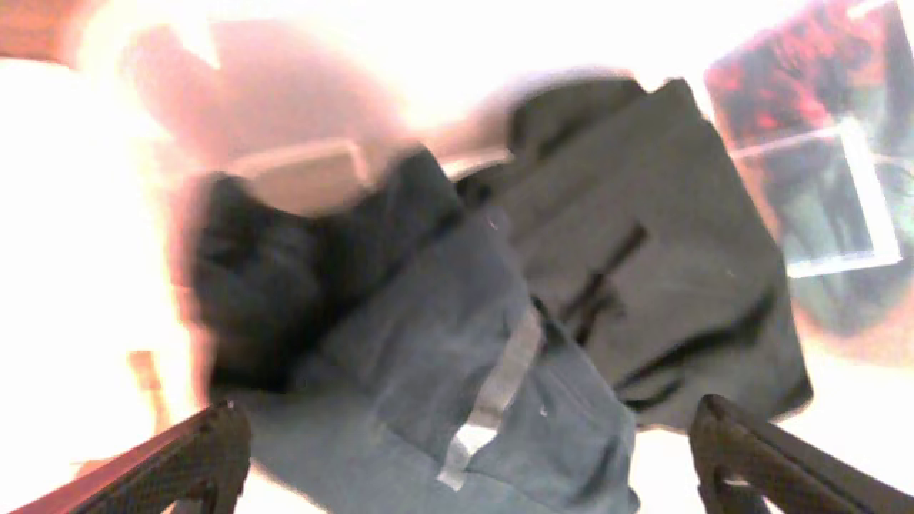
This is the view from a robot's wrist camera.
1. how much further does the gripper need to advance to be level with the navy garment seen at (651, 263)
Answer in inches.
5.9 inches.
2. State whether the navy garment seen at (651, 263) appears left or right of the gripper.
Right.
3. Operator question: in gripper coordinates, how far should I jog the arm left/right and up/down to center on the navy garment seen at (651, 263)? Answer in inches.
Right by 4.0 inches, then down by 1.5 inches.
